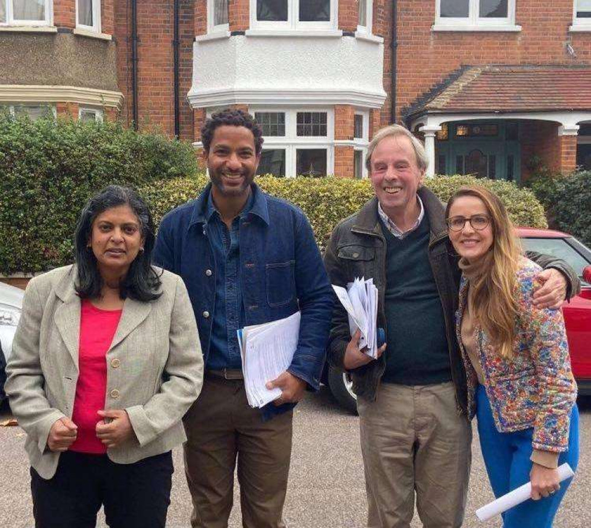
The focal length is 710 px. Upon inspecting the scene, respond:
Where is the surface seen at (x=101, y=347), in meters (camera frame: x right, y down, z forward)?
(-0.67, 0.29, 2.46)

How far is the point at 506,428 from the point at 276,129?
36.0 feet

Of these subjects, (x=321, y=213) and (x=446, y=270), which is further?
(x=321, y=213)

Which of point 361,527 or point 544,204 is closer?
point 361,527

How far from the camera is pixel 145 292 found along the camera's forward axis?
2.54 metres

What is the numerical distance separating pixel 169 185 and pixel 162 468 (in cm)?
699

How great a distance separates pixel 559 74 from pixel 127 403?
42.6 feet

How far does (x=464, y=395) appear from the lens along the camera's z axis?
9.27 feet

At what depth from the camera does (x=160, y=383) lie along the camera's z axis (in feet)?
8.46

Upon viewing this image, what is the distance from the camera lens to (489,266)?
101 inches

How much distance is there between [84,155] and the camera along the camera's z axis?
8898 mm

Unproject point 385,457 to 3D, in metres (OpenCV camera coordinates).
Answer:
(0.36, 0.78, 2.88)

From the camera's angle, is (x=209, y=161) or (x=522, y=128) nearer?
(x=209, y=161)

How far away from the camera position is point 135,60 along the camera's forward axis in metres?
13.5

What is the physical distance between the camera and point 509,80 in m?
13.3

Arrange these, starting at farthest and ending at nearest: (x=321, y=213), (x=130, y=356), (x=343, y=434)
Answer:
1. (x=321, y=213)
2. (x=343, y=434)
3. (x=130, y=356)

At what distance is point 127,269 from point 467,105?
1119 cm

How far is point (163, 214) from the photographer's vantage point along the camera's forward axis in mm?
9047

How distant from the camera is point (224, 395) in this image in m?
2.87

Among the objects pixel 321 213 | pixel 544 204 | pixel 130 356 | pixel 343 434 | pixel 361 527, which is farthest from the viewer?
pixel 544 204

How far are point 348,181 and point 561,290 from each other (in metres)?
7.04

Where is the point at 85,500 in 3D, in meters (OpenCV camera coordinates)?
(-0.74, 0.83, 2.50)

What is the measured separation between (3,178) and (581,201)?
8994 millimetres
